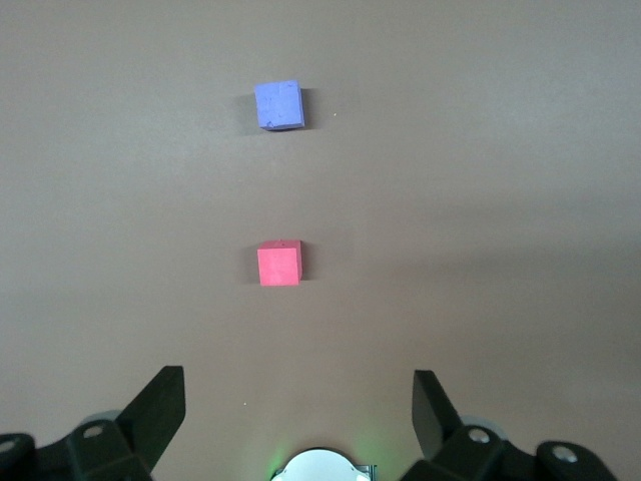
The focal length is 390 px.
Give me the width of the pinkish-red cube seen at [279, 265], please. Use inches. 3
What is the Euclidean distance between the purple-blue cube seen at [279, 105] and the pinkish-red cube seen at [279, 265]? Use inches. 9
